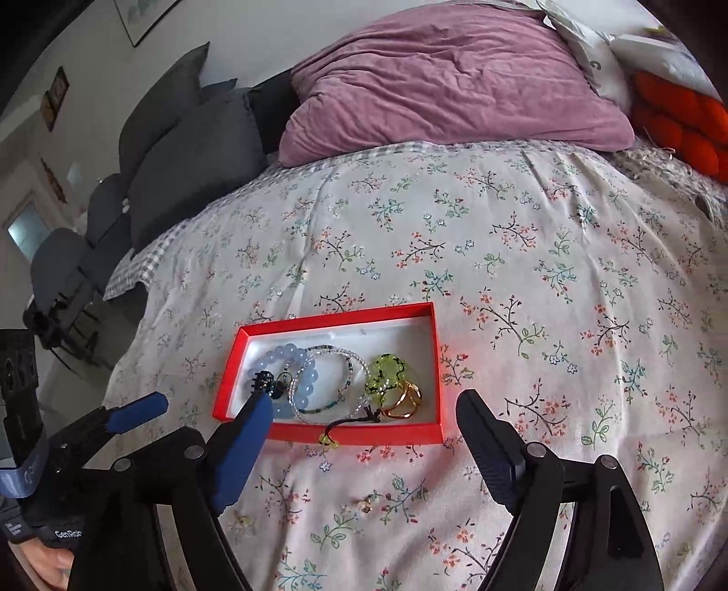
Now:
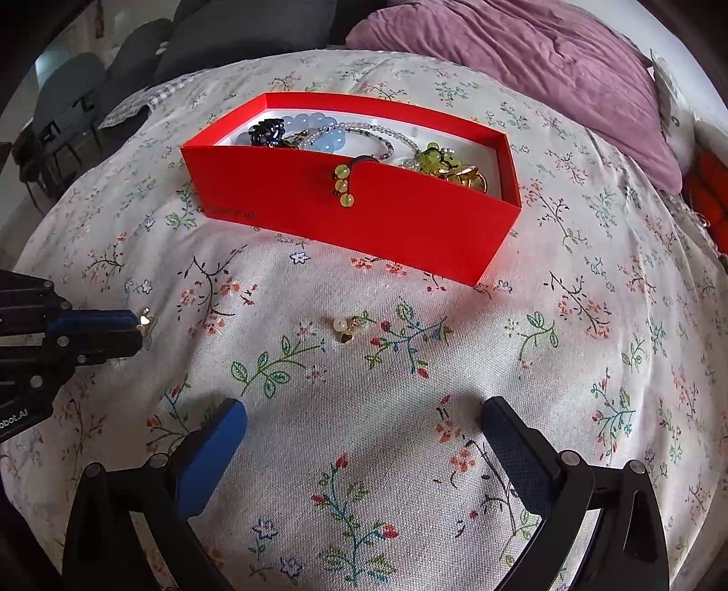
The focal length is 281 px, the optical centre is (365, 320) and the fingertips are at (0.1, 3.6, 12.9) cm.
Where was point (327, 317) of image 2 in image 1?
[354, 499]
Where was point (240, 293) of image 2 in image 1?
[300, 497]
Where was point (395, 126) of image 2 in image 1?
[347, 331]
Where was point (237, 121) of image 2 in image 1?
[235, 366]
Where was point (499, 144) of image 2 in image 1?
[431, 317]
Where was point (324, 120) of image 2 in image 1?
[296, 351]
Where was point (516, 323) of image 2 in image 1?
[473, 467]
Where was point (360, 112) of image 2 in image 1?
[318, 325]
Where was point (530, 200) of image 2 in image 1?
[482, 321]
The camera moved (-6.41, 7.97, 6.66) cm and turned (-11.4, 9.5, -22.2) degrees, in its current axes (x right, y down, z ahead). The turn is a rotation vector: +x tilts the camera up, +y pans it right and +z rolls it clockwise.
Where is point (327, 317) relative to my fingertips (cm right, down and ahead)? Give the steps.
Same point in image 1: (354, 499)
Lens distortion: too large to triangulate
Depth ~ 12.4 cm
Right of the camera = (x - centre x) * depth / focal length = (327 - 365) * 12.4 / 281 = -1.7 cm
Down from the camera = (y - centre y) * depth / focal length = (317 - 320) * 12.4 / 281 = -0.1 cm
Offset = (right, down, depth) - fingertips = (-1.7, -0.1, 12.4) - (0.1, 3.6, 12.9) = (-1.8, -3.7, -0.5) cm
Between the fingers? no
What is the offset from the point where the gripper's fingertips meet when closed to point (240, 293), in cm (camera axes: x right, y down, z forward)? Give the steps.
Same point in image 1: (300, 497)
Lens distortion: too large to triangulate
Depth ~ 12.7 cm
Right of the camera ~ -6.1 cm
Down from the camera ~ -1.3 cm
Offset = (right, down, depth) - fingertips = (-6.1, -1.3, 12.7) - (0.1, 3.6, 12.9) = (-6.2, -4.9, -0.2) cm
Between the fingers? no
